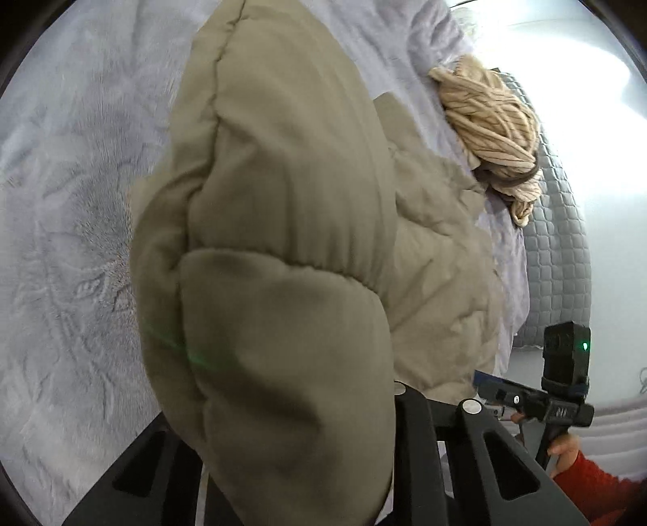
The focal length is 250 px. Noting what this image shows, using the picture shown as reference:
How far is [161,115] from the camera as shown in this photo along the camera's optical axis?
10.3 cm

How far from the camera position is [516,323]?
75.5 cm

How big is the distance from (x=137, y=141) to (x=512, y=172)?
2.630ft

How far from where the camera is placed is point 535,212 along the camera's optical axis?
844 mm

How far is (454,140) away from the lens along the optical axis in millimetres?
506

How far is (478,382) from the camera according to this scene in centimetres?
18.0

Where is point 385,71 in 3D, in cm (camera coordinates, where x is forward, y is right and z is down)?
(31.3, 10.4, -34.9)

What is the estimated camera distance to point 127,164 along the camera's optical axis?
0.092 meters

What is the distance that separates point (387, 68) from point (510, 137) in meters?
0.403

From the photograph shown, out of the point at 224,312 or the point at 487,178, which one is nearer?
the point at 224,312

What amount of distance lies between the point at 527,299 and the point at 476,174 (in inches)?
25.24

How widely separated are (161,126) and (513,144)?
29.02 inches

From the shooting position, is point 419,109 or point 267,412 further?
point 419,109

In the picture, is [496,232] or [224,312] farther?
[496,232]

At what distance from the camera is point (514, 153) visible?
18.34 inches

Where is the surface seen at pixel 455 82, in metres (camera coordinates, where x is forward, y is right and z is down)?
(0.406, 0.317, -0.467)

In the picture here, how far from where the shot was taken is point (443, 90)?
453mm
